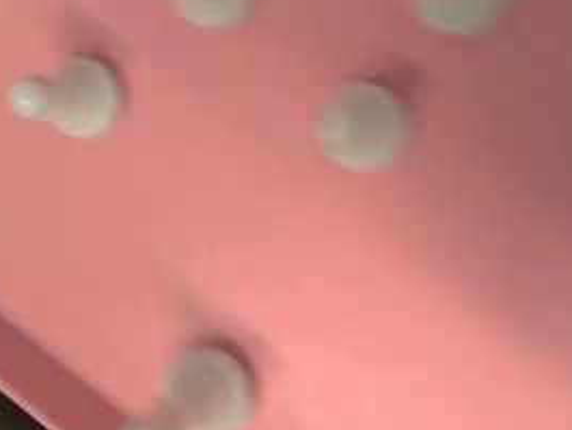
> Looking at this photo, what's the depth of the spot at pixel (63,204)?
The depth is 18.2 cm.
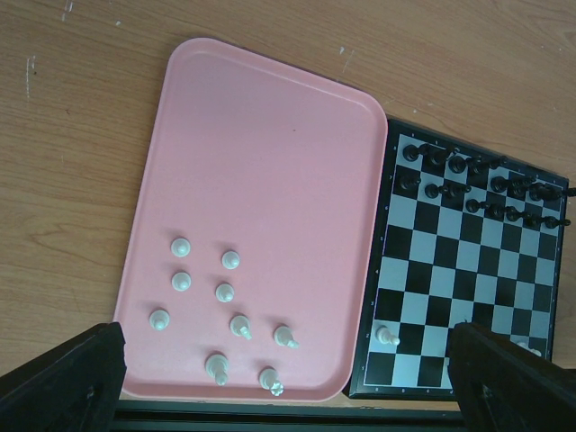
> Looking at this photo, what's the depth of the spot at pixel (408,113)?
The depth is 39.0 cm.
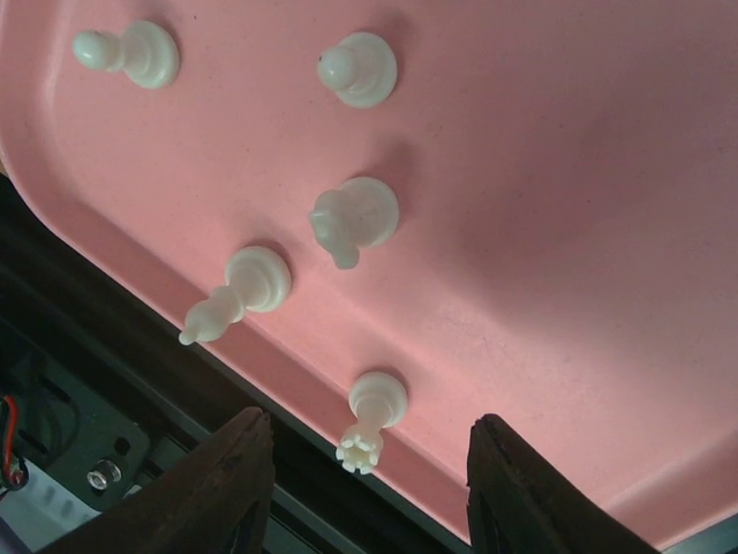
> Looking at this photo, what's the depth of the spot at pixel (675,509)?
The depth is 11.7 cm.
